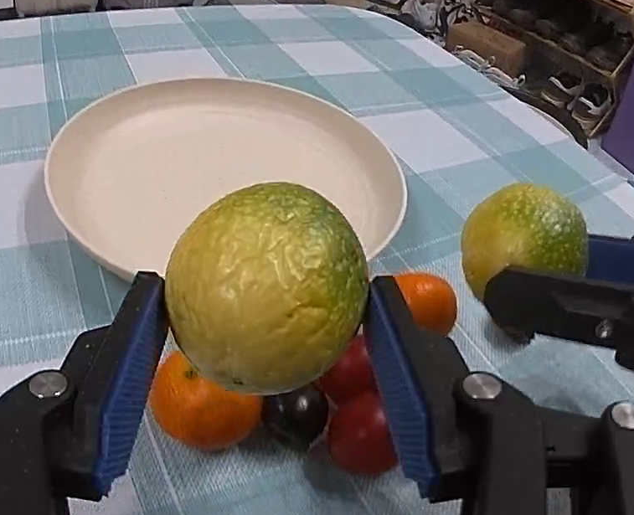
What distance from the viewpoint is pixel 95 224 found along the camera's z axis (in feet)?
0.921

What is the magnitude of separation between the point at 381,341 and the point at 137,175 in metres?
0.263

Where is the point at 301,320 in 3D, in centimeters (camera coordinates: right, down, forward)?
(-0.3, 1.3, 10.7)

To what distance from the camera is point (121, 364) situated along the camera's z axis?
0.287 feet

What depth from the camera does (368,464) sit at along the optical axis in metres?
0.196

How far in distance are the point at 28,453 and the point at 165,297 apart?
0.192 feet

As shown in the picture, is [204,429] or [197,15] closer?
[204,429]

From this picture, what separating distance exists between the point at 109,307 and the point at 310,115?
0.722 ft

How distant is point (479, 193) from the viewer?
0.391 metres

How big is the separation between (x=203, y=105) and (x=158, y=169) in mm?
81

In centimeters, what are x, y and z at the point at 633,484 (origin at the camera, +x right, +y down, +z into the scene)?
(4.8, 3.7, 6.2)

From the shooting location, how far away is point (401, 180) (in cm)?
33.6

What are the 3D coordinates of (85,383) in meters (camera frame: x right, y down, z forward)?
(-0.039, 0.023, 0.081)

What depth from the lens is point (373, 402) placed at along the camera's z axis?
203 mm

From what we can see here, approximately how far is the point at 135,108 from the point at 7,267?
0.164 m

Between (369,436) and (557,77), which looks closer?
(369,436)

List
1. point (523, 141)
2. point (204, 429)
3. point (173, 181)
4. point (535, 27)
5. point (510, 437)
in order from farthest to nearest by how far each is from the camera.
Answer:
point (535, 27) > point (523, 141) > point (173, 181) > point (204, 429) > point (510, 437)

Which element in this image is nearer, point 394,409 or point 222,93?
point 394,409

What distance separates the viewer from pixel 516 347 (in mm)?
271

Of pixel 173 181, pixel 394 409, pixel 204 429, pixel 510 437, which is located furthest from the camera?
pixel 173 181

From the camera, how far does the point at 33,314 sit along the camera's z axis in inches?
9.25

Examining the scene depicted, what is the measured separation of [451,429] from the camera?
3.13 inches

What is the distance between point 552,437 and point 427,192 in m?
0.319
